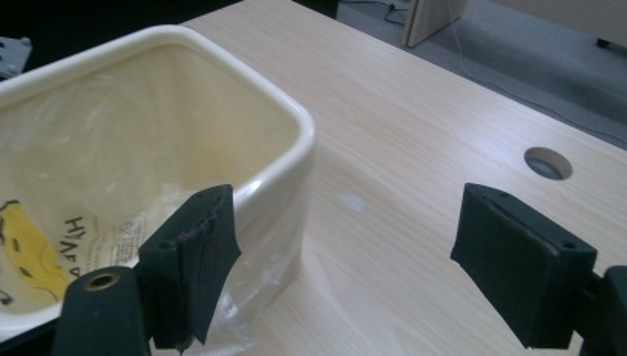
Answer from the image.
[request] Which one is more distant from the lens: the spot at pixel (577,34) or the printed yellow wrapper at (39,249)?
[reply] the spot at pixel (577,34)
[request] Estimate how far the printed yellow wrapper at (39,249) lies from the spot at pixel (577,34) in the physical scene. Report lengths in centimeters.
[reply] 247.8 centimeters
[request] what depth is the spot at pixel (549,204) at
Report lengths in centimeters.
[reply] 32.7 centimeters
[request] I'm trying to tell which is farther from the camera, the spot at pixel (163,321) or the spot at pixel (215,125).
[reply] the spot at pixel (215,125)
